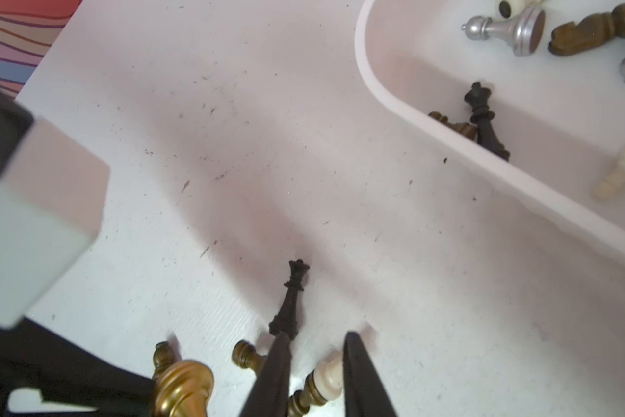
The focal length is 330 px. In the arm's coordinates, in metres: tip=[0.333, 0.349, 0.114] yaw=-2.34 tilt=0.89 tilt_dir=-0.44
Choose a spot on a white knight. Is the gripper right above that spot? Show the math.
White knight: pixel (328, 375)
Spot straight below the gripper: (386, 324)
Gap right in the image: about -0.030 m
Gap up in the image: about -0.024 m
Image right, in the arm's axes = (cos(yaw), sin(yaw)) = (cos(-2.34), sin(-2.34)) = (-0.696, -0.718)
Image up, in the arm's axes = (-sin(yaw), cos(yaw)) = (0.718, -0.696)
Move = gap right * image right + gap up * image up = -0.030 * (-0.696, -0.718) + (-0.024) * (0.718, -0.696) = (0.004, 0.038) m
Goal = tip + move = (0.333, 0.349) + (0.004, 0.038) = (0.337, 0.387) m
Distance to move = sqrt(0.004^2 + 0.038^2) = 0.038 m
Lined up (within 0.02 m)? 0.038 >= 0.02, so no
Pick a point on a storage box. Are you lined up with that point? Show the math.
Storage box: pixel (365, 36)
Spot straight below the gripper: (386, 324)
Gap right in the image: about 0.010 m (measured in the arm's xy plane; from this camera angle, the point appears left of the landing spot)
Gap up in the image: about 0.132 m
Image right, in the arm's axes = (cos(yaw), sin(yaw)) = (cos(-2.34), sin(-2.34)) = (-0.696, -0.718)
Image up, in the arm's axes = (-sin(yaw), cos(yaw)) = (0.718, -0.696)
Move = gap right * image right + gap up * image up = 0.010 * (-0.696, -0.718) + 0.132 * (0.718, -0.696) = (0.088, -0.099) m
Goal = tip + move = (0.333, 0.349) + (0.088, -0.099) = (0.421, 0.250) m
Distance to move = sqrt(0.088^2 + (-0.099)^2) = 0.132 m
Lined up (within 0.02 m)? 0.132 >= 0.02, so no
